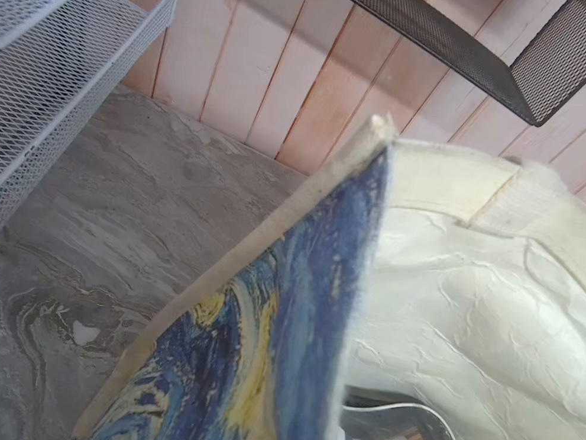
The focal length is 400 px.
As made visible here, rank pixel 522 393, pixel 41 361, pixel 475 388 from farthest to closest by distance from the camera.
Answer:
pixel 41 361 → pixel 475 388 → pixel 522 393

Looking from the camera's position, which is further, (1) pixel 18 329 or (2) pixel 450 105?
(2) pixel 450 105

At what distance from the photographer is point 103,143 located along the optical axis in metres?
0.455

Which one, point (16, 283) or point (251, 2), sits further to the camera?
point (251, 2)

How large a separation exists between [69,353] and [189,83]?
34.1cm

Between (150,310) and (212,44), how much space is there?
12.02 inches

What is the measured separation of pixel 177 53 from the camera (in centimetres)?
50.8

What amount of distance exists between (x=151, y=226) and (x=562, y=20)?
0.442 metres

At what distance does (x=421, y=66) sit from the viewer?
0.481 metres

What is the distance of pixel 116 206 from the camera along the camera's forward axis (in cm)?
41.6

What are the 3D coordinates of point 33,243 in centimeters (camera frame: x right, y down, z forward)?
(-22.6, 2.0, 35.9)

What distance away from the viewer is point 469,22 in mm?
443

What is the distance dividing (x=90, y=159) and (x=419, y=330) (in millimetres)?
369

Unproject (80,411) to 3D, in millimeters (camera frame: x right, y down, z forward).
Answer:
(-159, 136, 301)

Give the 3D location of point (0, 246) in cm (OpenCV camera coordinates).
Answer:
(-24.5, 2.2, 34.8)

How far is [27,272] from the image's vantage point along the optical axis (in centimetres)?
34.5

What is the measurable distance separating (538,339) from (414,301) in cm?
7.1

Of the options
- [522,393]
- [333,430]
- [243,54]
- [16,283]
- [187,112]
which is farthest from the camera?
[187,112]

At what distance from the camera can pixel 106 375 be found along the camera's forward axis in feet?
1.058

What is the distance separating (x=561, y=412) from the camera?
0.248 meters

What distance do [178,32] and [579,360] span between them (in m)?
0.496

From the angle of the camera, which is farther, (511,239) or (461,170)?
(511,239)

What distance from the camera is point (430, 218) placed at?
175 millimetres
